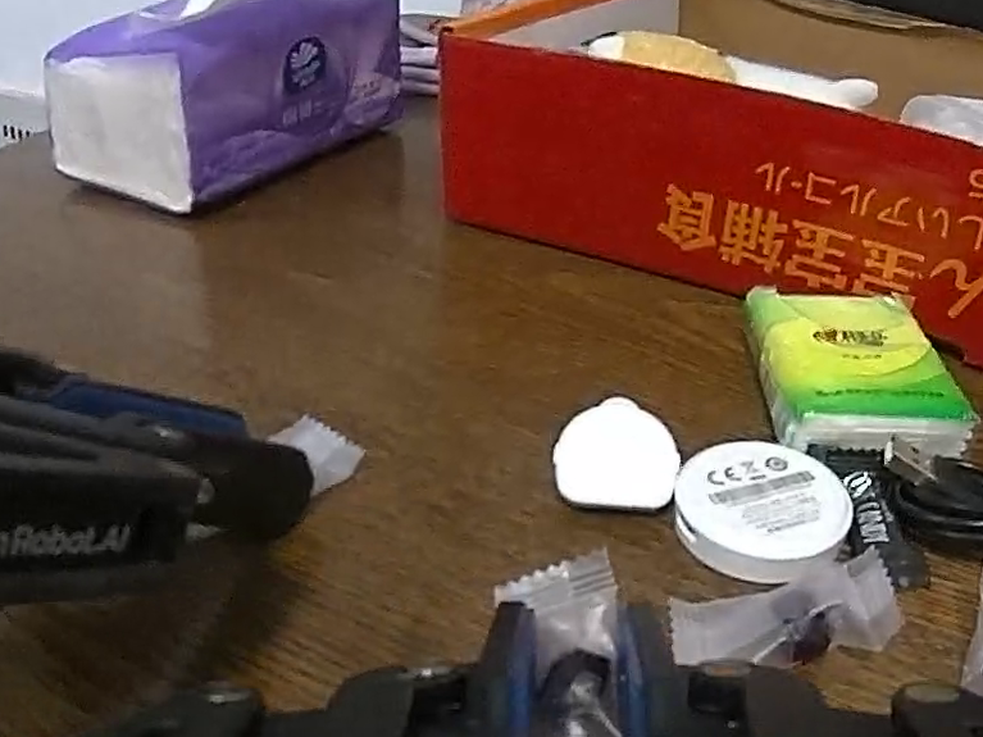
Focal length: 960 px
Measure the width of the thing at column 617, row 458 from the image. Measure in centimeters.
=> The thing at column 617, row 458: about 3cm.
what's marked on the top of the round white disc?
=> Small printed text and a CE mark
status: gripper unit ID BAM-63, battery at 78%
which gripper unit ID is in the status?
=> The gripper unit ID is BAM-63.
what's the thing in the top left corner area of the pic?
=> It's a purple and white pack of tissues.
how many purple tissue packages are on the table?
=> Just one
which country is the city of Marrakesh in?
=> Morocco
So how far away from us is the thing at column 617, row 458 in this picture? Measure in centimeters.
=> It's 22cm away.
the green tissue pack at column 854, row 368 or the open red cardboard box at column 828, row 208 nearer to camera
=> The green tissue pack.
